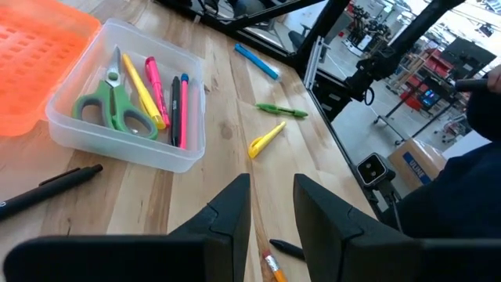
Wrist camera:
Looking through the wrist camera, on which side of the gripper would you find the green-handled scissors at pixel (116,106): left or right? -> left
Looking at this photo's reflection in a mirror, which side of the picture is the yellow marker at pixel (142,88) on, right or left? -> right
